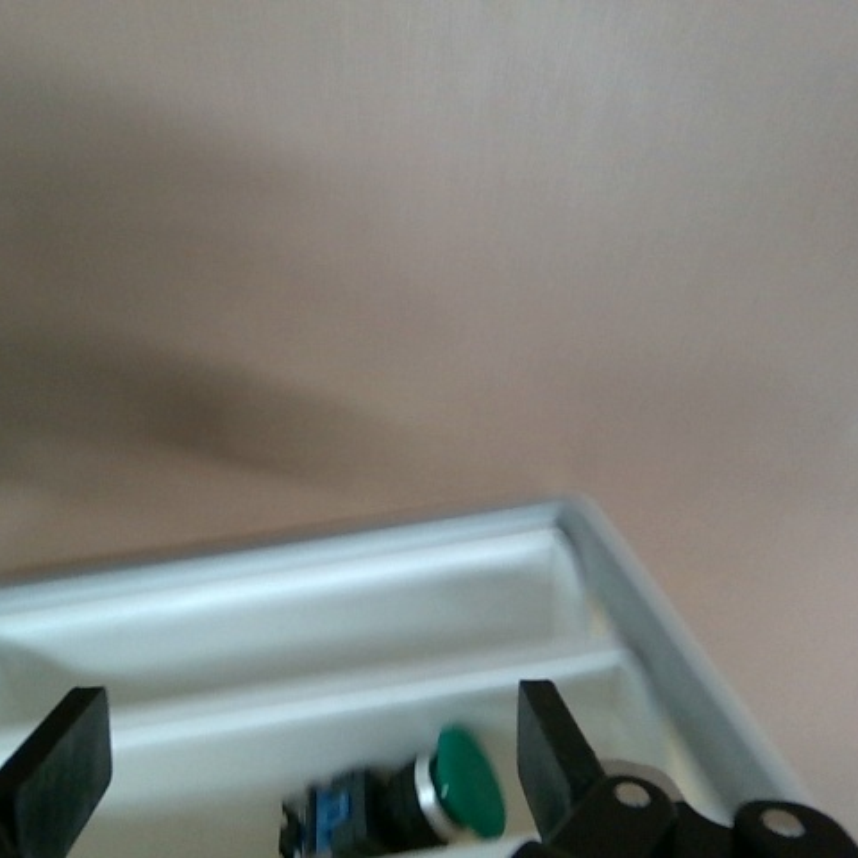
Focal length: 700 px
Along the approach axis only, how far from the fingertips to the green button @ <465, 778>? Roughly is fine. 6 centimetres
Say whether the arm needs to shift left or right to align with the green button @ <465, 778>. Right
